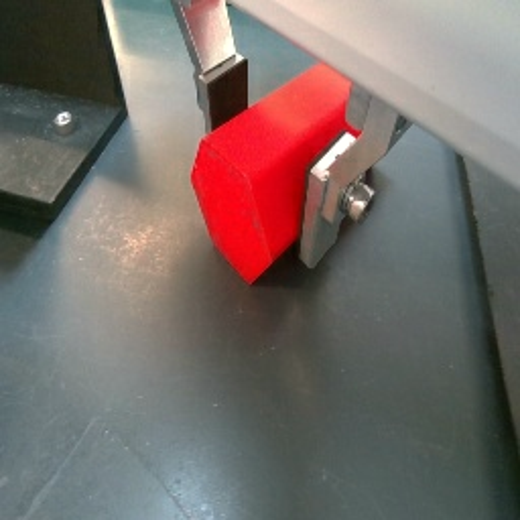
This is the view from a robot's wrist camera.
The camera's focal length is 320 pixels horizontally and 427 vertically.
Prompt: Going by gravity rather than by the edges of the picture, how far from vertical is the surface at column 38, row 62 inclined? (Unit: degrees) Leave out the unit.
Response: 1

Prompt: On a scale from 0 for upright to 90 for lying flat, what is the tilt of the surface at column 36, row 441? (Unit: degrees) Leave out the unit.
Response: 90

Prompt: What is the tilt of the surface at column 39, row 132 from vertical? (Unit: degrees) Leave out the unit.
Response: 89

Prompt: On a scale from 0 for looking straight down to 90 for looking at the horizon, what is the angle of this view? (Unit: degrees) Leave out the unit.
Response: 40

